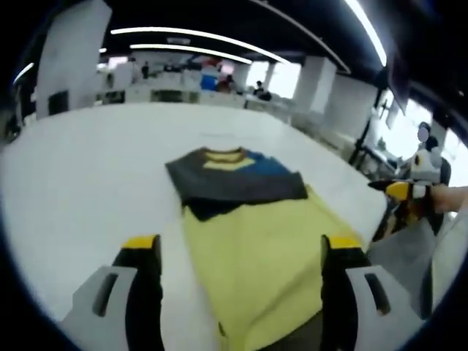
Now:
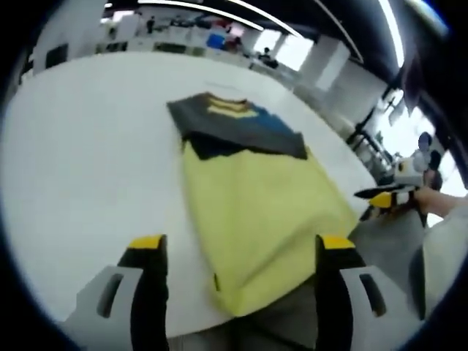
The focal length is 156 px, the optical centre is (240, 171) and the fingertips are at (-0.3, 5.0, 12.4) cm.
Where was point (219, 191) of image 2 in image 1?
[219, 250]
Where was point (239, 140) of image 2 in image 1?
[236, 196]
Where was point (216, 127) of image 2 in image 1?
[213, 187]
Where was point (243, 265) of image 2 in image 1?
[246, 313]
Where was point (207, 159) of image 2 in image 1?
[206, 220]
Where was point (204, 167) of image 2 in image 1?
[204, 229]
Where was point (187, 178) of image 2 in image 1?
[188, 241]
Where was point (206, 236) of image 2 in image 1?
[210, 292]
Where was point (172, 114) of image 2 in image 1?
[171, 175]
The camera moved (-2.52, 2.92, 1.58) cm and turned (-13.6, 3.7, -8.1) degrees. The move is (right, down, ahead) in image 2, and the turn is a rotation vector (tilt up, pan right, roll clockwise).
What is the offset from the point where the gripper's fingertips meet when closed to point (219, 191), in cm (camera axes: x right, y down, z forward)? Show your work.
In image 1: (219, 250)
Lens distortion: too large to triangulate
Depth by eye: about 18.9 cm
Right of the camera = (x - centre x) * depth / focal length = (219 - 240) * 18.9 / 156 = -2.5 cm
Down from the camera = (y - centre y) * depth / focal length = (191 - 171) * 18.9 / 156 = 2.4 cm
Offset = (right, down, depth) - fingertips = (-2.5, 2.4, 18.9) - (-0.3, 5.0, 12.4) = (-2.2, -2.6, 6.5) cm
Is that point where the fingertips would close? no
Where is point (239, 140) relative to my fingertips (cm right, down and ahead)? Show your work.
In image 1: (236, 196)
Lens distortion: too large to triangulate
Depth by eye: about 27.3 cm
Right of the camera = (x - centre x) * depth / focal length = (239 - 240) * 27.3 / 156 = -0.2 cm
Down from the camera = (y - centre y) * depth / focal length = (140 - 171) * 27.3 / 156 = -5.4 cm
Offset = (right, down, depth) - fingertips = (-0.2, -5.4, 27.3) - (-0.3, 5.0, 12.4) = (0.1, -10.4, 14.9) cm
Is that point where the fingertips would close? no
